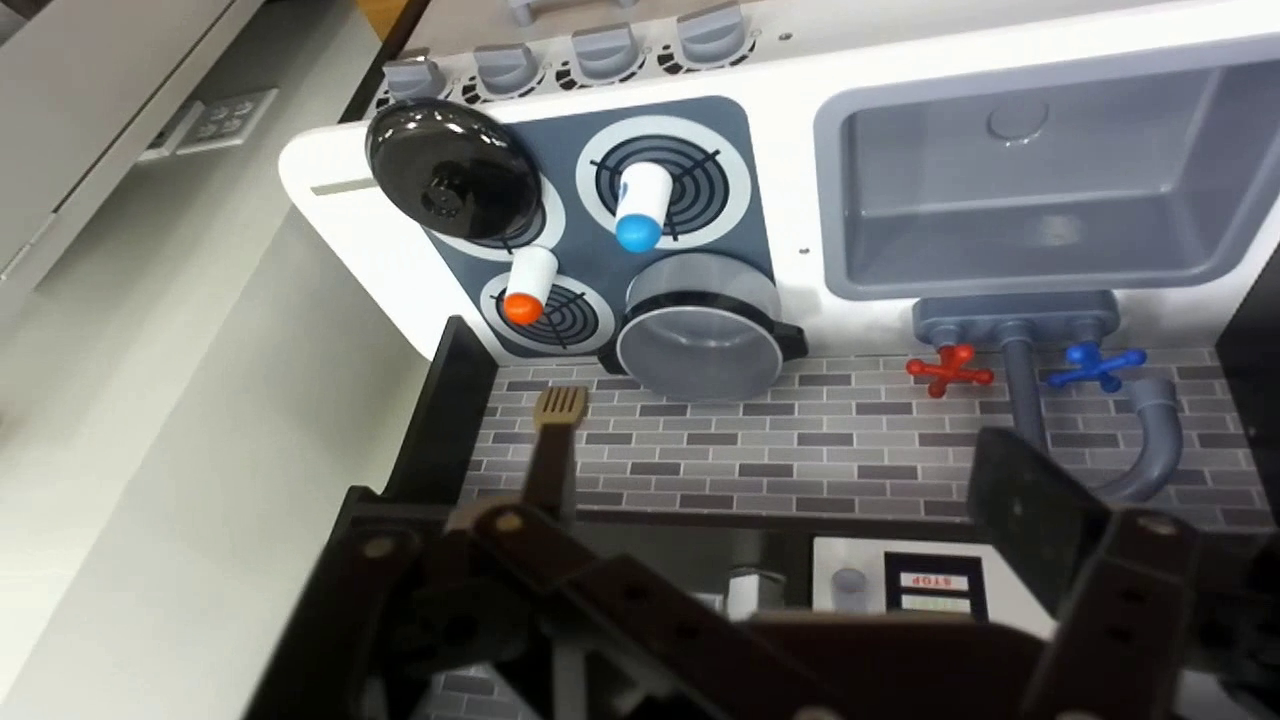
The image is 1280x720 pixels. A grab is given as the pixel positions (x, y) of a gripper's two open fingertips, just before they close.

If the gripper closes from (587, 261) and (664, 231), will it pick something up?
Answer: No

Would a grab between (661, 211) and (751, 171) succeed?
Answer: No

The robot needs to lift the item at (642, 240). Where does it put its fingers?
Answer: [[604, 196], [681, 214]]

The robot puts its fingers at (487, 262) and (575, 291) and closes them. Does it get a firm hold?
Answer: Yes

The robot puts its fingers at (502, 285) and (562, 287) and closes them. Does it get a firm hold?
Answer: Yes

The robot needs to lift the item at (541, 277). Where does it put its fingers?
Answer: [[497, 272], [562, 293]]

